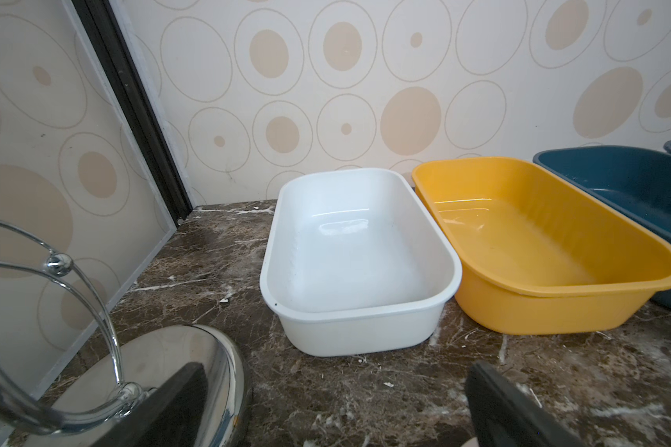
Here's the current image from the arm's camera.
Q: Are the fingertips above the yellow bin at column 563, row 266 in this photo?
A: No
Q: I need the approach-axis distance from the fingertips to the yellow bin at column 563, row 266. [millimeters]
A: 171 millimeters
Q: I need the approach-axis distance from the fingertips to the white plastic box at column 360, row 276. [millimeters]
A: 183 millimeters
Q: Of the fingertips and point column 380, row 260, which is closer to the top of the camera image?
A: Point column 380, row 260
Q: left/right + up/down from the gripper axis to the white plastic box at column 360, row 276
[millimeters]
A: Right 29 millimeters, down 94 millimeters
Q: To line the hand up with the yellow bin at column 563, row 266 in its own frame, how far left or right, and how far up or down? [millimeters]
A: Right 245 millimeters, down 73 millimeters
